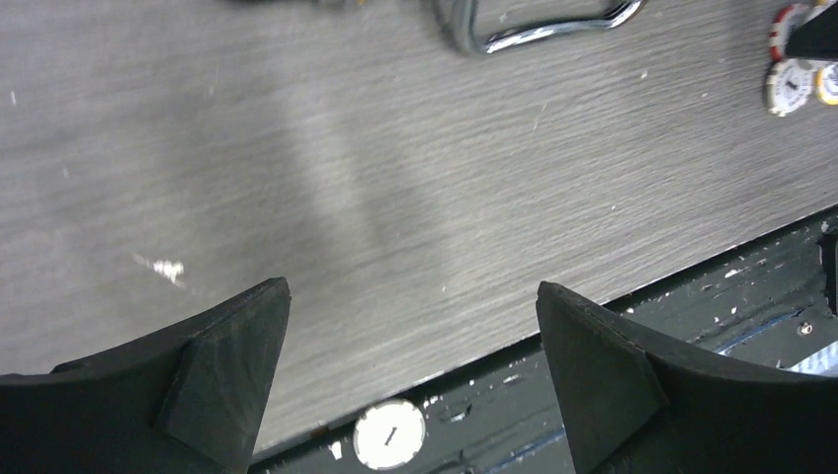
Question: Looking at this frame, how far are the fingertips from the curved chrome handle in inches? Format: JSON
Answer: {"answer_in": 5.9}

